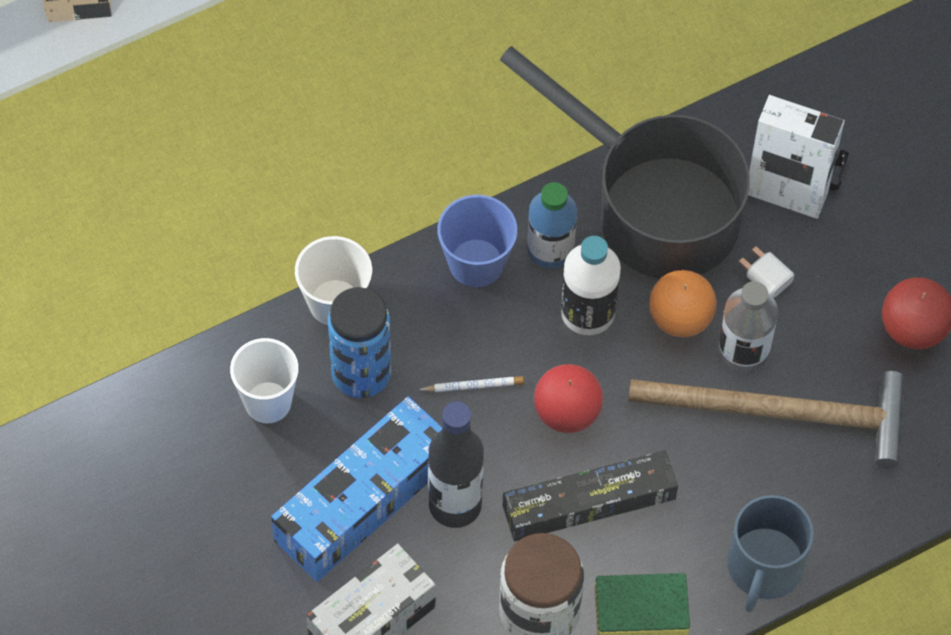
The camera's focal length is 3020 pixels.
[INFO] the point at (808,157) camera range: 3.5 metres.
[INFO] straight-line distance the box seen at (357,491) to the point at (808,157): 0.6 metres.
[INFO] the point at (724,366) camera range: 3.5 metres.
